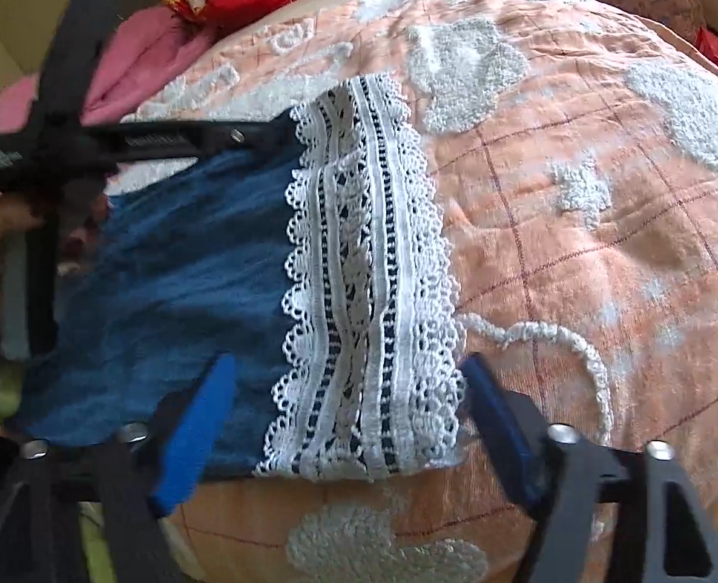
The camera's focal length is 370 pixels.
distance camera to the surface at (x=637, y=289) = 10.5 cm
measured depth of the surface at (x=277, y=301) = 15.4 cm
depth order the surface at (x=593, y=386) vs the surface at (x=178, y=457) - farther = the surface at (x=593, y=386)
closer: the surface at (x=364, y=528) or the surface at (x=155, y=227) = the surface at (x=364, y=528)
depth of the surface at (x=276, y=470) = 11.6 cm
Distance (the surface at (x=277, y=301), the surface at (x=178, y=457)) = 9.0 cm
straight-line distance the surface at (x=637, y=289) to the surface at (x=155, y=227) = 26.2 cm
